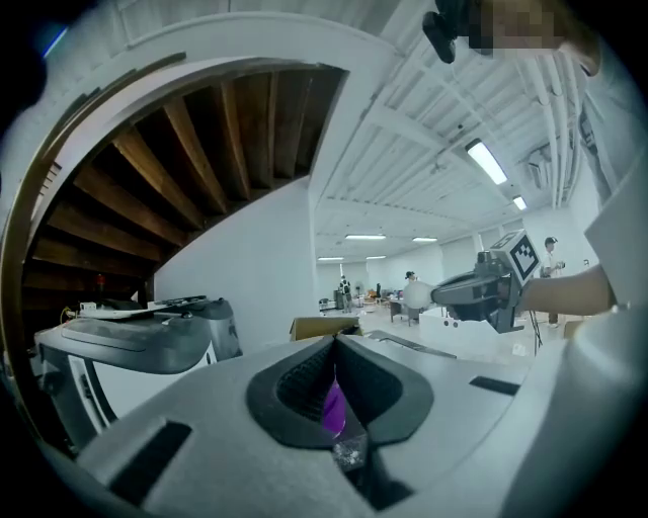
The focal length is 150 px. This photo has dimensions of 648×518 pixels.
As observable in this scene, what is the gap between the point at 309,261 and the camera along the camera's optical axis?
1.689 m

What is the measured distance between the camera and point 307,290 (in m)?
1.633

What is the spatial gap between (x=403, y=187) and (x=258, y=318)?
2770 millimetres

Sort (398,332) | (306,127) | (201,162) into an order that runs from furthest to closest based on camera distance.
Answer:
(398,332)
(306,127)
(201,162)

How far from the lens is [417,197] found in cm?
256.3

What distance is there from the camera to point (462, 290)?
0.186 metres

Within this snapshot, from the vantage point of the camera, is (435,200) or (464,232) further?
(464,232)

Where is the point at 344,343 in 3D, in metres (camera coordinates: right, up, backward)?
(0.010, -0.056, -0.093)

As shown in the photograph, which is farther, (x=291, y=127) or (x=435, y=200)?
(x=435, y=200)

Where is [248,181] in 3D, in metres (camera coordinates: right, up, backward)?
(-0.790, 0.756, -1.317)

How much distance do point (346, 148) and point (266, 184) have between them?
0.888 meters

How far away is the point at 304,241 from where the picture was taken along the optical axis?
169.8 cm

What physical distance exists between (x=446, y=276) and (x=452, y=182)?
162.84 inches

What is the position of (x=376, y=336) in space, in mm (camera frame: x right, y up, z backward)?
(461, -765, -1365)

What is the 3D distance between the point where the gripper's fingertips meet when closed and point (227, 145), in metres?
1.213

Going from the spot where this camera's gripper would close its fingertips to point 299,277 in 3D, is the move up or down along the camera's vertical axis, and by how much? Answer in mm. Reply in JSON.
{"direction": "down", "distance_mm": 157}

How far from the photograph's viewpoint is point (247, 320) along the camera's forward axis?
52.30 inches

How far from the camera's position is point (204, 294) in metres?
1.196

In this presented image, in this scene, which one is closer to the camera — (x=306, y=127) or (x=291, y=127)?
(x=291, y=127)

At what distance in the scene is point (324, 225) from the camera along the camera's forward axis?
3.593 metres

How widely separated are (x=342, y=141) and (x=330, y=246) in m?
3.632

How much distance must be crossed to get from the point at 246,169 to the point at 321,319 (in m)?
1.446

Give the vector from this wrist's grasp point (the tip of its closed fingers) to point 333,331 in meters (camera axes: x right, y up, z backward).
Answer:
(0.031, -0.543, -1.065)

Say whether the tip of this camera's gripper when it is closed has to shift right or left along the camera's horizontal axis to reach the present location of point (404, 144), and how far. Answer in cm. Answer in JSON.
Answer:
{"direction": "right", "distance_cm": 85.1}

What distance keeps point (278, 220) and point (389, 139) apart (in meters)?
1.512

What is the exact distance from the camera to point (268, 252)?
4.979ft

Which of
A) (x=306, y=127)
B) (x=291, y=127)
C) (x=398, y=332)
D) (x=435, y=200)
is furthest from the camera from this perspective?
(x=398, y=332)
